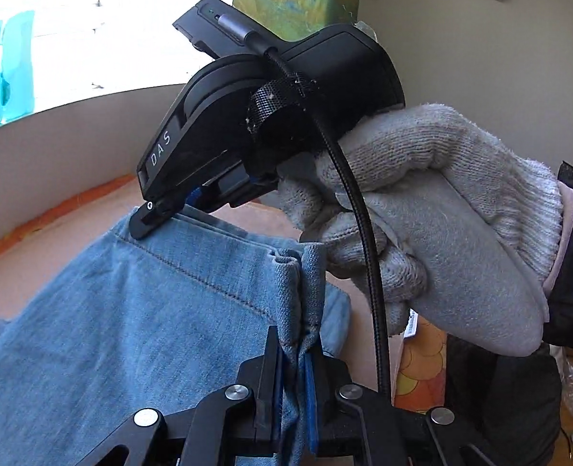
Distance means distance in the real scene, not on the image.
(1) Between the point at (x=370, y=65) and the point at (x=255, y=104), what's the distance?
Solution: Roughly 0.04 meters.
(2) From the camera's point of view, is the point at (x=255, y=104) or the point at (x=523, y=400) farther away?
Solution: The point at (x=523, y=400).
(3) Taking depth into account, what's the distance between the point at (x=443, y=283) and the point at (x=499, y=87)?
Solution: Roughly 2.06 meters.
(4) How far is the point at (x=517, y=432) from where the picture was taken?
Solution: Roughly 0.22 meters.
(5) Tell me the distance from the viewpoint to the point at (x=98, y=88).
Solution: Roughly 1.07 meters.
